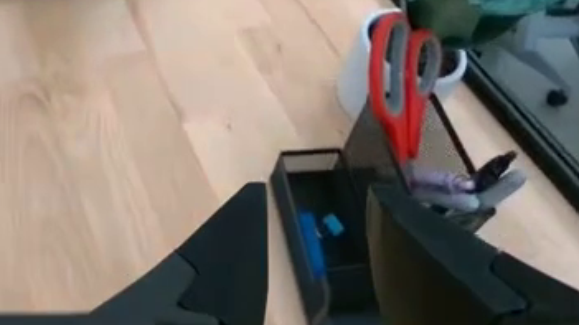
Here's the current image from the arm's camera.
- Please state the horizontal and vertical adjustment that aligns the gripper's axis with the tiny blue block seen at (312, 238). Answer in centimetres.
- right: 2.5 centimetres, then down: 16.5 centimetres
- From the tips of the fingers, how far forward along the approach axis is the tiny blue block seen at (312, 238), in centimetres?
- 23.4 centimetres
